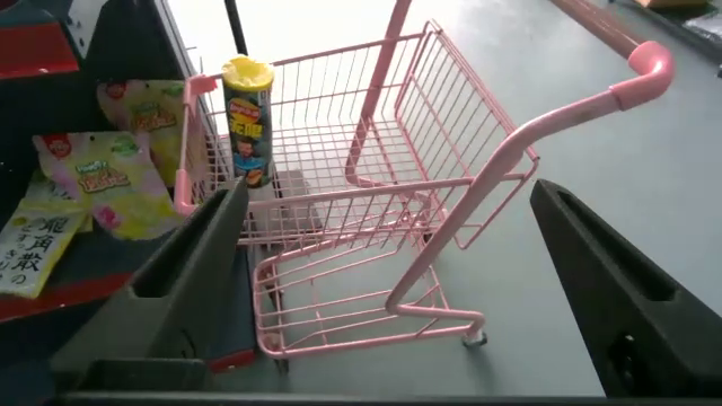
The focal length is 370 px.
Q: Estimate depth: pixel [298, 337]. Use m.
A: Looks like 1.049 m.
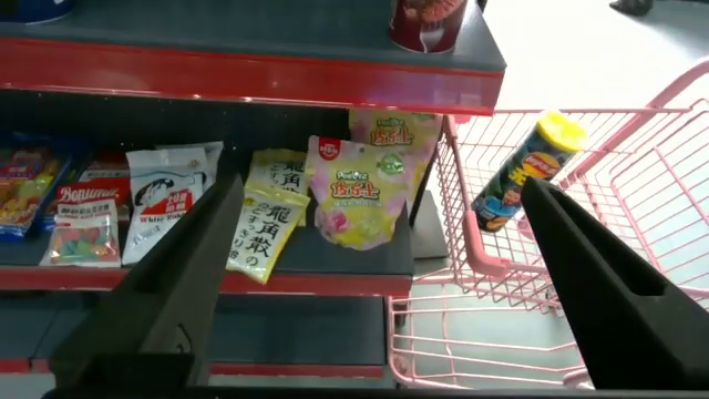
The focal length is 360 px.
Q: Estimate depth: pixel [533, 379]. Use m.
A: Looks like 1.045 m.
